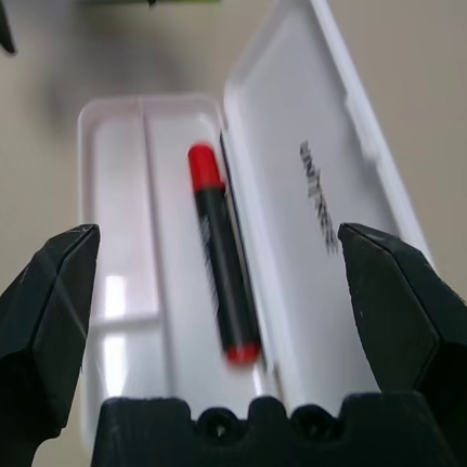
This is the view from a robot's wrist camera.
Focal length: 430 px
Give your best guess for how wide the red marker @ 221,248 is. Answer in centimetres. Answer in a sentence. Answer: The physical width of the red marker @ 221,248 comes out to 1.6 cm.
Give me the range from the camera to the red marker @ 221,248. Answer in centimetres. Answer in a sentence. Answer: The range from the camera to the red marker @ 221,248 is 21.4 cm.
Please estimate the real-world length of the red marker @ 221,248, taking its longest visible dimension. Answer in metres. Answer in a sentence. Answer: Physically, the red marker @ 221,248 is about 0.121 m in length.
